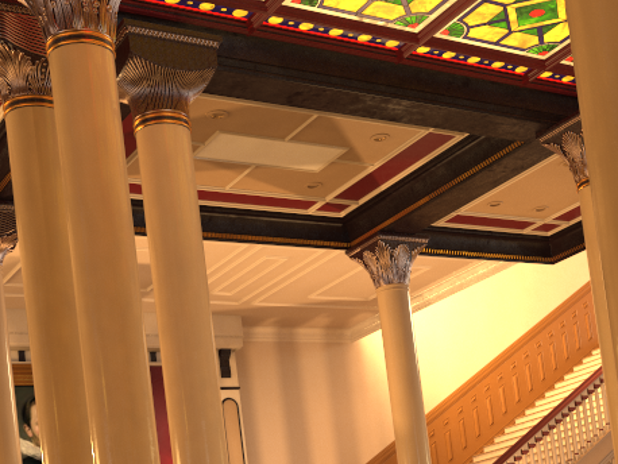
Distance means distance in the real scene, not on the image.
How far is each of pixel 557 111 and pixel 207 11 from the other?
3.30 meters

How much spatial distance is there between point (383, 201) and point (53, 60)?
585 cm

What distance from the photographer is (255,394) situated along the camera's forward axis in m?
17.3

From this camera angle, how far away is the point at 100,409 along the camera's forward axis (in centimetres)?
638

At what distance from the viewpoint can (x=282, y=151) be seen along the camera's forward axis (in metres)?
11.1

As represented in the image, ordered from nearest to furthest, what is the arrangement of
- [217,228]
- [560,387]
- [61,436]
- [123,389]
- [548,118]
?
[123,389]
[61,436]
[548,118]
[217,228]
[560,387]

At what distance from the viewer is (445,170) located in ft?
38.1

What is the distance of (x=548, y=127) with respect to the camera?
34.0ft

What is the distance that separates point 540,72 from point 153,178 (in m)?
3.56

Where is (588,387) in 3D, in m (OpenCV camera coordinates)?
(3.73, 2.00, 15.41)

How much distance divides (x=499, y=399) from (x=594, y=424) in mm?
4278

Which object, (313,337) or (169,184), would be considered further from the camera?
(313,337)

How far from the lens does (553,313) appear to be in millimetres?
20746

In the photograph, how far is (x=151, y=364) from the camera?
16.3 m

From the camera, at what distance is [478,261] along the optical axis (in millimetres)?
15490

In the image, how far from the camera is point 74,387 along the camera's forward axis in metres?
7.14

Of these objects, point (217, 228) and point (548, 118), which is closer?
point (548, 118)

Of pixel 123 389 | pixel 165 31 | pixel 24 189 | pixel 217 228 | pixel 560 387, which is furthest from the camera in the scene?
pixel 560 387

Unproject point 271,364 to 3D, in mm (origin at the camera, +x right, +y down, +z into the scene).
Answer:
(-550, 1937, 17588)

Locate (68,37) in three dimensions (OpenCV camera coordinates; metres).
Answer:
(-1.30, -1.00, 6.99)

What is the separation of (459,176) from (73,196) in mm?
5423

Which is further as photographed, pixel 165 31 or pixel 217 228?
pixel 217 228

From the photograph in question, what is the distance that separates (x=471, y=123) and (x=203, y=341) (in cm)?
353
